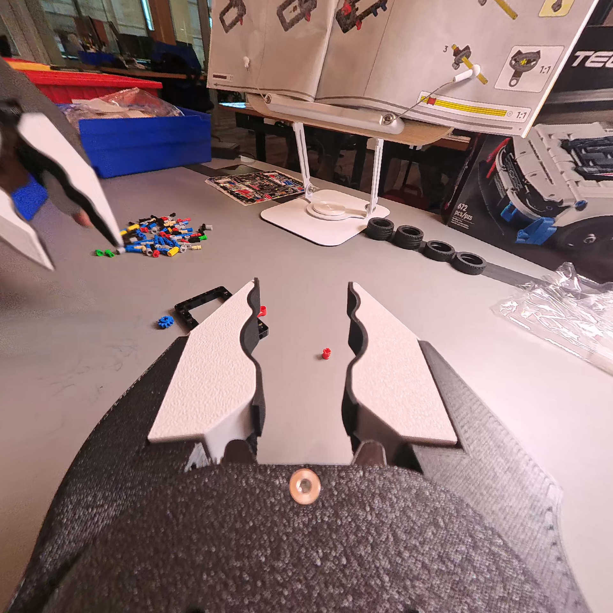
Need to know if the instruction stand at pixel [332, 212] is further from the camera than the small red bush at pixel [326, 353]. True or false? True
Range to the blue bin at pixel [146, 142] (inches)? 21.8
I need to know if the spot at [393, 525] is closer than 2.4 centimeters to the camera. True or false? False
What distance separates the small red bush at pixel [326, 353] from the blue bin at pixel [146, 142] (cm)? 62.6
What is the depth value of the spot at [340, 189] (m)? 0.613
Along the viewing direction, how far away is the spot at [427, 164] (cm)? 169.2
